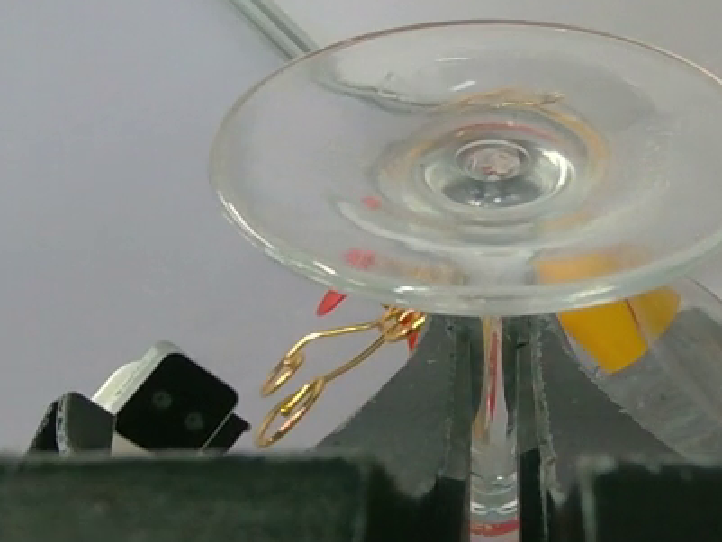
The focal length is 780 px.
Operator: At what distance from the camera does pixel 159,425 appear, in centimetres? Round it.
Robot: 36 centimetres.
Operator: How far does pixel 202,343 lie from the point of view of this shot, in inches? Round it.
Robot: The depth is 33 inches.
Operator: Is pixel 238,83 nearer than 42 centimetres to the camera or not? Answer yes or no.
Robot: No
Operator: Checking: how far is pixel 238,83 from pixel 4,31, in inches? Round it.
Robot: Estimated: 9 inches.
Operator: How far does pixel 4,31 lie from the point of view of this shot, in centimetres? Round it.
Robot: 84 centimetres from the camera.
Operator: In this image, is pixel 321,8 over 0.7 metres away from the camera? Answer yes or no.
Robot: Yes
